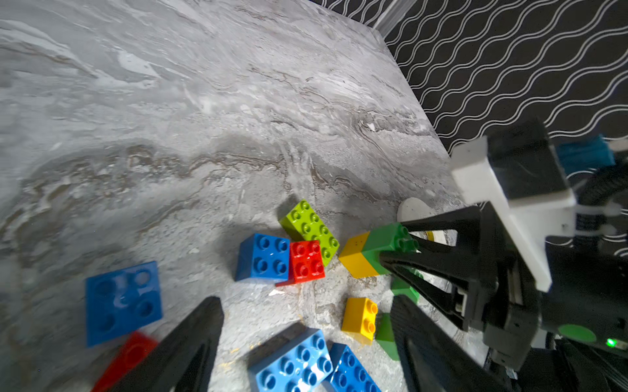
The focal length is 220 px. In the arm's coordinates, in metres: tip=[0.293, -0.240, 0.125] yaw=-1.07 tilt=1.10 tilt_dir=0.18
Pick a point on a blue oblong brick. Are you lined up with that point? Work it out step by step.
Blue oblong brick: at (291, 363)
Where the gripper would land if it went straight down: (233, 317)
Offset right in the image ≈ 0.043 m
Offset up in the image ≈ -0.029 m
Image right, in the arm's axes = (cos(yaw), sin(yaw)) = (cos(-1.07), sin(-1.07)) = (0.480, -0.877)
Image up, in the arm's axes = (-sin(yaw), cos(yaw)) = (0.877, 0.480)
Move = offset right × image right + offset up × image up = 0.043 × (0.480, -0.877) + (-0.029) × (0.877, 0.480) = (-0.005, -0.052) m
Target = tip + move = (0.293, -0.240) + (-0.005, -0.052) = (0.288, -0.292) m
Length of the move = √((-0.005)² + (-0.052)²) = 0.052 m
Lined up (within 0.02 m)? 0.052 ≥ 0.02, so no
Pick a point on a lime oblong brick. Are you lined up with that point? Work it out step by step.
Lime oblong brick: at (311, 230)
Where the gripper would land if it went straight down: (233, 317)
Offset right in the image ≈ 0.060 m
Offset up in the image ≈ 0.073 m
Image right, in the arm's axes = (cos(yaw), sin(yaw)) = (cos(-1.07), sin(-1.07)) = (0.480, -0.877)
Image up, in the arm's axes = (-sin(yaw), cos(yaw)) = (0.877, 0.480)
Move = offset right × image right + offset up × image up = 0.060 × (0.480, -0.877) + 0.073 × (0.877, 0.480) = (0.093, -0.018) m
Target = tip + move = (0.293, -0.240) + (0.093, -0.018) = (0.386, -0.258) m
Length of the move = √(0.093² + (-0.018)²) = 0.095 m
Lined up (within 0.02 m)? 0.095 ≥ 0.02, so no
